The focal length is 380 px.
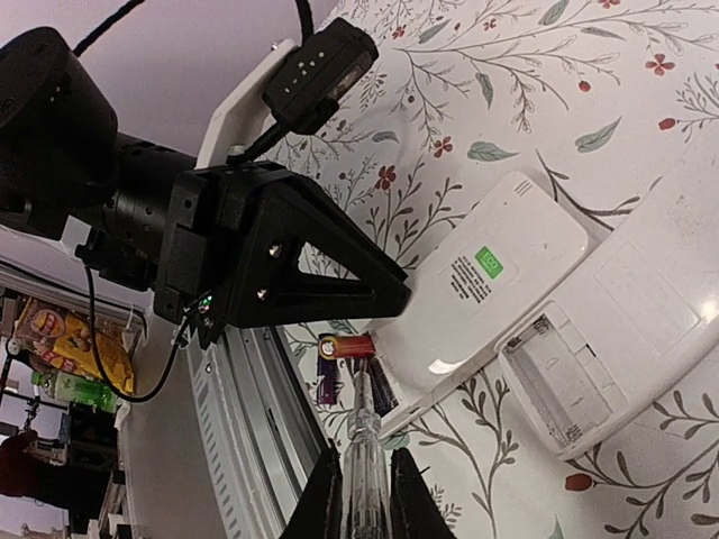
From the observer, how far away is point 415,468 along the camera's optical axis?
2.90 inches

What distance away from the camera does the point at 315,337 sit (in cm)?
24.8

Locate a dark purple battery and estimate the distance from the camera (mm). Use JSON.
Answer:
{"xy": [327, 382], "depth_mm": 216}

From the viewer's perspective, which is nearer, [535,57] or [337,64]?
[337,64]

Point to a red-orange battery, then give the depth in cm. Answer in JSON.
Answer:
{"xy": [357, 346], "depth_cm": 18.5}

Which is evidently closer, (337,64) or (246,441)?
(337,64)

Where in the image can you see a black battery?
[380, 387]

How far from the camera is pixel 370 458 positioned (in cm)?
8.4

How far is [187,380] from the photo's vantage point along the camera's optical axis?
395mm

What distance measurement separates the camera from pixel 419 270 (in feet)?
0.583

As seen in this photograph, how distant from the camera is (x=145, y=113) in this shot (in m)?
0.473

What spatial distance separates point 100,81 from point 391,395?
1.843 feet

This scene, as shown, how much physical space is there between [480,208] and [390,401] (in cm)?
9.7

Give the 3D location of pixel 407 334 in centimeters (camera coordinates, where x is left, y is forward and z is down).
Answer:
(-2.1, 17.2, 3.0)

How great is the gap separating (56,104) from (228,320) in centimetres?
11.7

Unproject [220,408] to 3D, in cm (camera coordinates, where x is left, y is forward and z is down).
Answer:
(12.6, 31.4, 12.6)

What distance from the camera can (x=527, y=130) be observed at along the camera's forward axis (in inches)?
6.85

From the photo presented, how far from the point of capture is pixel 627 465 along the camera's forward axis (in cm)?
9.9

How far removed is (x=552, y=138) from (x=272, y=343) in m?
0.237

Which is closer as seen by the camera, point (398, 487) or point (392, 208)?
point (398, 487)
